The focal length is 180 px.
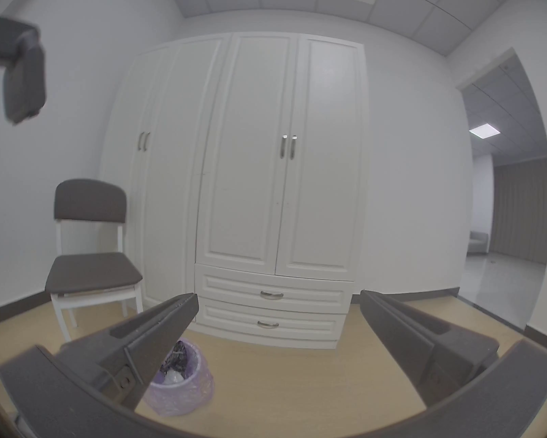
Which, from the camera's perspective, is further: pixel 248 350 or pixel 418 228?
pixel 418 228

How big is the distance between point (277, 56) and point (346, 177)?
739 mm

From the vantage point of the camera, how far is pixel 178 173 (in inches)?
31.37

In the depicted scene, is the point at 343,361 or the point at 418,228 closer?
the point at 343,361

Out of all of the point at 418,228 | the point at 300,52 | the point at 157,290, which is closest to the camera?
the point at 300,52

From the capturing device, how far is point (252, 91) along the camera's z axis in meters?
0.741

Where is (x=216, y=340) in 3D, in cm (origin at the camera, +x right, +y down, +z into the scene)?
(-31.4, 68.0, 85.1)

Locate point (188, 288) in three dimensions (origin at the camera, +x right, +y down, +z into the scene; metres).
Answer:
(-0.446, 0.370, 0.843)

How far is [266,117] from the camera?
752mm

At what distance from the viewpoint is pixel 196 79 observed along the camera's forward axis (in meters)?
0.743

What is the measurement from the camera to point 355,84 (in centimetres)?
70.5

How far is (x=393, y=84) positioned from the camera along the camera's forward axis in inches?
46.85

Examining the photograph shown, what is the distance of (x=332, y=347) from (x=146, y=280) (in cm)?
112.5

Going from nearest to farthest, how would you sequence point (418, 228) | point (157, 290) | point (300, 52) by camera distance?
point (300, 52) → point (157, 290) → point (418, 228)

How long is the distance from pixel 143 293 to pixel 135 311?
0.618 feet

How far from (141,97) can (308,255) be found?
1316 millimetres

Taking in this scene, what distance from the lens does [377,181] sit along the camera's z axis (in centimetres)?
128.8

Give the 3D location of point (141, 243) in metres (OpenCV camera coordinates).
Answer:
(-0.738, 0.145, 0.844)

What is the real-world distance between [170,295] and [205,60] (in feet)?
4.382

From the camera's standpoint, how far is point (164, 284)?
2.820 ft

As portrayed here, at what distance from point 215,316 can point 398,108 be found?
2.115 meters

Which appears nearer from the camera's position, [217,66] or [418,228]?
[217,66]

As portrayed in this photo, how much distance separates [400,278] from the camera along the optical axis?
1.348 m
